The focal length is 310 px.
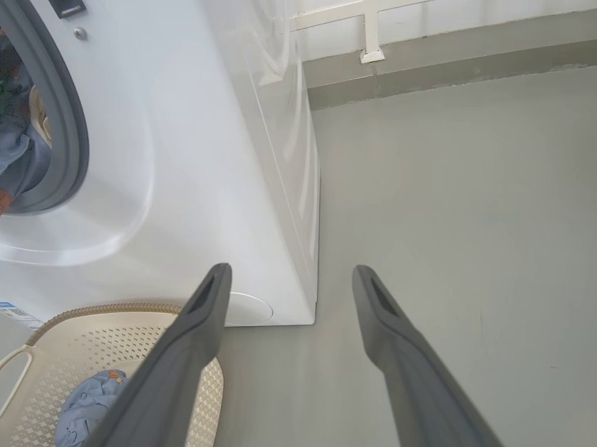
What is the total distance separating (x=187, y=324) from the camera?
0.244 ft

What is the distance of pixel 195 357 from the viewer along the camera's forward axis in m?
0.071

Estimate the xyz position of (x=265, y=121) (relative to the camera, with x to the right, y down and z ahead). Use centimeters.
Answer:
(-2.9, -8.5, 25.7)

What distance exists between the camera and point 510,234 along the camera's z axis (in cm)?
51.2

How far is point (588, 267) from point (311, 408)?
44.1 cm

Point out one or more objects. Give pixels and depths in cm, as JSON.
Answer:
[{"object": "grey gasket", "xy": [71, 124], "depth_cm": 23.9}, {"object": "washing machine", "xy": [183, 154], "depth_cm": 23.9}, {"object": "blue label", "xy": [2, 305], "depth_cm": 48.0}]

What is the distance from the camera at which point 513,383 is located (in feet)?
1.216

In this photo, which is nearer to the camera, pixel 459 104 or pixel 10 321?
pixel 10 321

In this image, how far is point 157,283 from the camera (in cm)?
39.0

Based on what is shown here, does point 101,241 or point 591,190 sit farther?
point 591,190

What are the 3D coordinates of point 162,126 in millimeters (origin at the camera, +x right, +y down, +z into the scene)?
(-101, -72, 222)

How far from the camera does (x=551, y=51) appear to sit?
0.809 metres

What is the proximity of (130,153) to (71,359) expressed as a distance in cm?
37.5

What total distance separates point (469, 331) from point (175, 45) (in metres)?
0.465

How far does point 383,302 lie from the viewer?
8.5 cm

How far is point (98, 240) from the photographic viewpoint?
1.158 ft

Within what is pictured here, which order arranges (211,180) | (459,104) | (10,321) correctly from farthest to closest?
(459,104), (10,321), (211,180)

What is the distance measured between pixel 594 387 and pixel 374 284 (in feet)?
1.449
